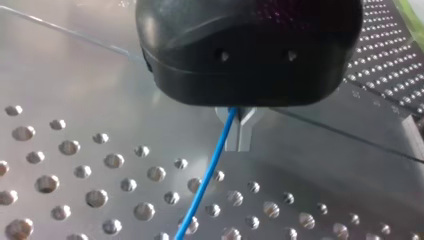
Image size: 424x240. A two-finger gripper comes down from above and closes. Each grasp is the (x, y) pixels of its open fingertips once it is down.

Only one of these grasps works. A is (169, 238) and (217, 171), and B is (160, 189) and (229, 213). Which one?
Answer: B

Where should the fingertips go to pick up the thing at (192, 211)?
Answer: [[169, 192], [221, 211]]

